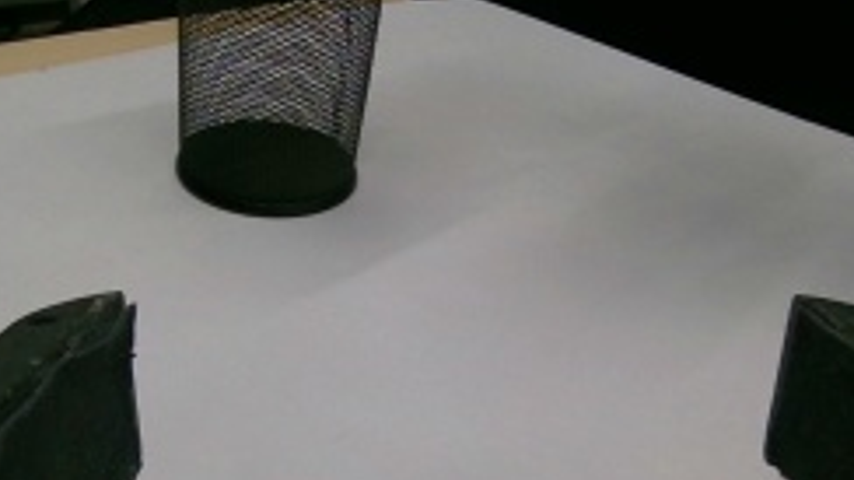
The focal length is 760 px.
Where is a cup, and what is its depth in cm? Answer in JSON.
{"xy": [278, 71], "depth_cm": 28.9}
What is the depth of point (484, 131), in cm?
43.5
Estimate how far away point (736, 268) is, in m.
0.356
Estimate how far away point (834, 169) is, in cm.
47.5
